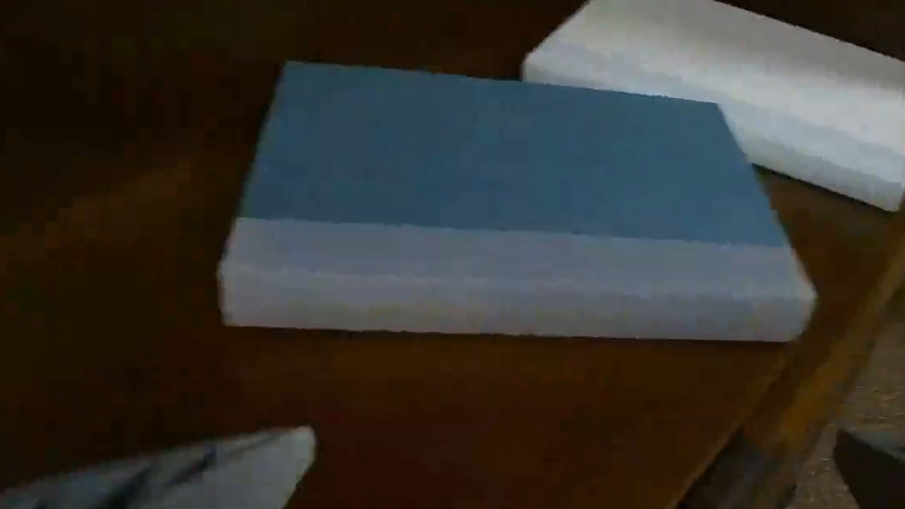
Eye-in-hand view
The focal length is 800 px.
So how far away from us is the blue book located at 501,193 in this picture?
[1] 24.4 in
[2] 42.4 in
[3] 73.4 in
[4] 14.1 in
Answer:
4
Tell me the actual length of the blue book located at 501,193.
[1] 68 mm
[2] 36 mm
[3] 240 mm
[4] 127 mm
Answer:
3
